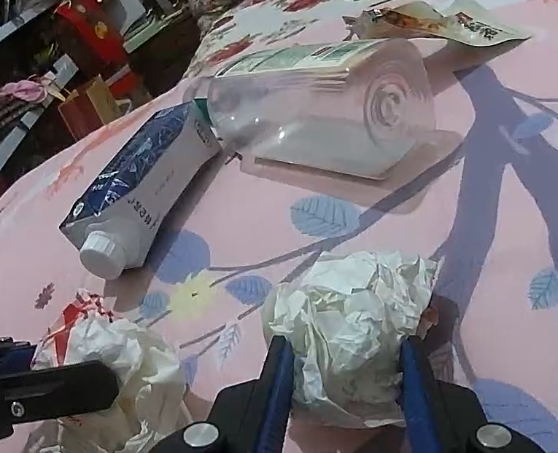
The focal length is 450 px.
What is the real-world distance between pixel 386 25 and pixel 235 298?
0.19 meters

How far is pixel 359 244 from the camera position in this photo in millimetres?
198

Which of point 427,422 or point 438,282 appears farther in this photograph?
point 438,282

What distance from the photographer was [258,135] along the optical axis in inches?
10.68

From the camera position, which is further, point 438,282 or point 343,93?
point 343,93

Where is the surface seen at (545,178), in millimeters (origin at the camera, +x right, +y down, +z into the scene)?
(114, -22, 170)

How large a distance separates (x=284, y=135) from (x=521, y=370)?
0.575ft

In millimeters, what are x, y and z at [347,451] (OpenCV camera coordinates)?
(21, 75, 135)

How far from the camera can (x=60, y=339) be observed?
16.1 cm

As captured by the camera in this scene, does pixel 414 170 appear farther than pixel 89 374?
Yes

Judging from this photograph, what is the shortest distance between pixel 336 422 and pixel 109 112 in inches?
73.83

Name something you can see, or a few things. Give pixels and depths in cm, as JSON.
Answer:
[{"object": "snack wrapper", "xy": [439, 28], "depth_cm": 26.7}, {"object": "crumpled white paper ball", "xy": [357, 329], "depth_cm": 11.2}]

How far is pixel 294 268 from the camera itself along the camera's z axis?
20.8 centimetres

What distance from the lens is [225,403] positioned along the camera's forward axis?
93 mm

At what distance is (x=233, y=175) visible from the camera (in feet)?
0.99

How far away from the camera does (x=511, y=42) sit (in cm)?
26.6

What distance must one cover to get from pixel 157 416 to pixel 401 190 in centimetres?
14.8

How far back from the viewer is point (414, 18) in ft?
0.87
